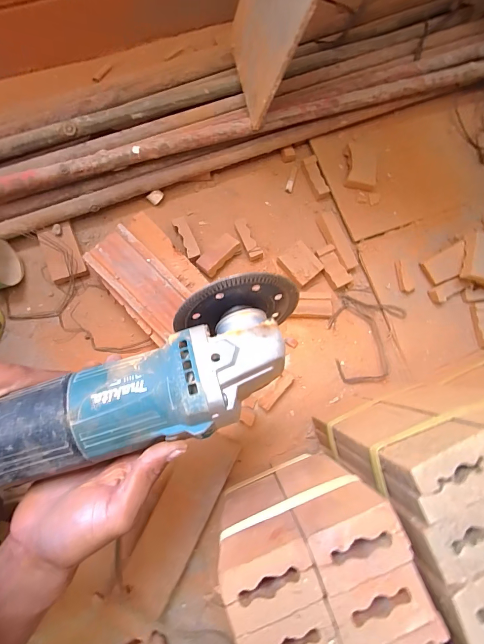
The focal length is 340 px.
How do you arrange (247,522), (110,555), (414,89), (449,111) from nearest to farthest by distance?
1. (247,522)
2. (110,555)
3. (414,89)
4. (449,111)

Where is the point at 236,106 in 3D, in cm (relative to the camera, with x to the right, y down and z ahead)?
(-0.7, -31.2, 48.7)

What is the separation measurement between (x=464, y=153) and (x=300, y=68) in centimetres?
29.1

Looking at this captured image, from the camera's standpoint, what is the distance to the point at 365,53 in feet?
1.692

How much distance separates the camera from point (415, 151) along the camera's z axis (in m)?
0.528

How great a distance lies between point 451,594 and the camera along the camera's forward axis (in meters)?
0.212

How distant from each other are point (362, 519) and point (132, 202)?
1.530 feet

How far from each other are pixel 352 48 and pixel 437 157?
21.1 centimetres

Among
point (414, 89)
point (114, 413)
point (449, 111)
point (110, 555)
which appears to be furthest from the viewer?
point (449, 111)

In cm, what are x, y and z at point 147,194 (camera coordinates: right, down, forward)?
(-13.4, -18.0, 47.6)

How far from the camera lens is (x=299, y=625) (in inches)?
8.42

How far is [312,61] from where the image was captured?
19.74 inches

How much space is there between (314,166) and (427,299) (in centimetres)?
25.6

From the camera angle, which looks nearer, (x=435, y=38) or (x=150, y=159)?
(x=150, y=159)

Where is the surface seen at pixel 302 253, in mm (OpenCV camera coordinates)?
(86, -98, 477)

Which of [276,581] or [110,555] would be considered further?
[110,555]

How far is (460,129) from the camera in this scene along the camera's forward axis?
0.540 m

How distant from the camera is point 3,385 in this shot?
8.85 inches

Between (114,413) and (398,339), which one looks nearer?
(114,413)

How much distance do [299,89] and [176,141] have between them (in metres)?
0.215

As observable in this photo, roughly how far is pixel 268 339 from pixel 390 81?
1.584 feet

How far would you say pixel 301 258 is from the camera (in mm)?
475

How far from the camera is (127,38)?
0.516 m
